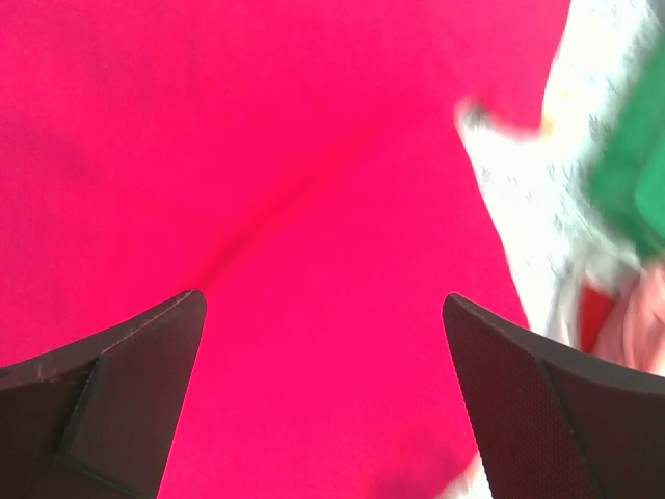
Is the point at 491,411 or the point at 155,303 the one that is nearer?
the point at 491,411

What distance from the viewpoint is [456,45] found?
0.324 m

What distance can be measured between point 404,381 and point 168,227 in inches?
9.18

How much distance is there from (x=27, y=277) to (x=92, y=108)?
107 mm

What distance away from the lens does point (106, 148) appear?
243 mm

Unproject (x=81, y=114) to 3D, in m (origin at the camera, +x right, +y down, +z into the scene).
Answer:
(-0.142, -0.081, 0.235)

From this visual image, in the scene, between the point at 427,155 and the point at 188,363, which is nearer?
the point at 188,363

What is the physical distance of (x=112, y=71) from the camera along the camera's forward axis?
23.7 centimetres

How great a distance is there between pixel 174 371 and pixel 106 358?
3.9cm

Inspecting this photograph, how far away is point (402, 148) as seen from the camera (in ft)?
1.052

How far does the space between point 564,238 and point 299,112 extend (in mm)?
308

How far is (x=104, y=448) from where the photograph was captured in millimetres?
85

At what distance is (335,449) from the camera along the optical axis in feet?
1.119

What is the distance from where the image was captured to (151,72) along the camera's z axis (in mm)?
245

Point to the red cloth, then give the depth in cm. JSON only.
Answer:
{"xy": [312, 156], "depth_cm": 28.9}

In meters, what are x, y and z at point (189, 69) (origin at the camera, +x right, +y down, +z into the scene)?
(-0.084, -0.115, 0.252)

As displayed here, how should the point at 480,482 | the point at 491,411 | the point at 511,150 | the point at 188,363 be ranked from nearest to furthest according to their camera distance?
the point at 491,411 < the point at 188,363 < the point at 511,150 < the point at 480,482

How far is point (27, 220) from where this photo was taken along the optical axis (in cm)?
23.5
